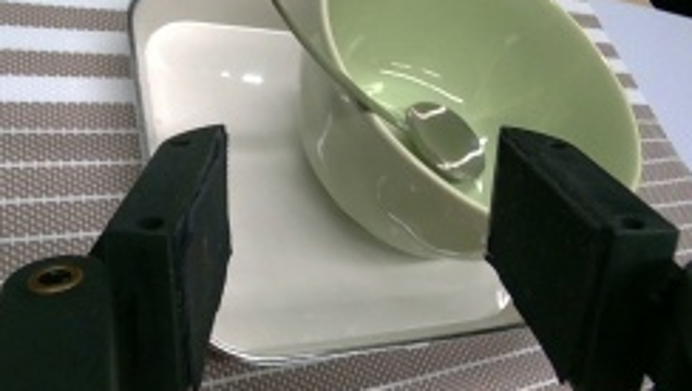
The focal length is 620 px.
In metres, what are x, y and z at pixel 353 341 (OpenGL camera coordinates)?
(0.002, -0.046, -0.197)

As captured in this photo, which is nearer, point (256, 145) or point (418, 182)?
point (418, 182)

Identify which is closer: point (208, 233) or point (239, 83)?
point (208, 233)

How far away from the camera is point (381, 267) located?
219 mm

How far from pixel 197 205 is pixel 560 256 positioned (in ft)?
0.167

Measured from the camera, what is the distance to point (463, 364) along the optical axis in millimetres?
217

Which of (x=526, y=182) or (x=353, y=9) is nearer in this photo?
(x=526, y=182)

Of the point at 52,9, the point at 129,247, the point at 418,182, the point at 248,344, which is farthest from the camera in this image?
the point at 52,9

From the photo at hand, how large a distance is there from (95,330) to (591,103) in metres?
0.207

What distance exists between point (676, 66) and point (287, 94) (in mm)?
294

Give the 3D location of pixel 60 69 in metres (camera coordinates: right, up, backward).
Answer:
(-0.099, 0.044, -0.208)

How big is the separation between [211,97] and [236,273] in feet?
0.230

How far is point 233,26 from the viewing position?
9.78 inches

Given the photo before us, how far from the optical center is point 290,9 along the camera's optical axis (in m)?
0.254

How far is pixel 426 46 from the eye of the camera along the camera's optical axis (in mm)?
248

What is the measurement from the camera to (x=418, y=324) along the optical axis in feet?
0.709

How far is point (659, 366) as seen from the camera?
80 millimetres

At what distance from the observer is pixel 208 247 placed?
0.091 metres

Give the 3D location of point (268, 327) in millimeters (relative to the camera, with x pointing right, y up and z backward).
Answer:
(-24, -41, -191)

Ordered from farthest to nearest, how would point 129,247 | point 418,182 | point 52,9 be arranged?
1. point 52,9
2. point 418,182
3. point 129,247

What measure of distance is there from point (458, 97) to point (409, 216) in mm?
96

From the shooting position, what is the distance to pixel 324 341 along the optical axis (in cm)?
19.7
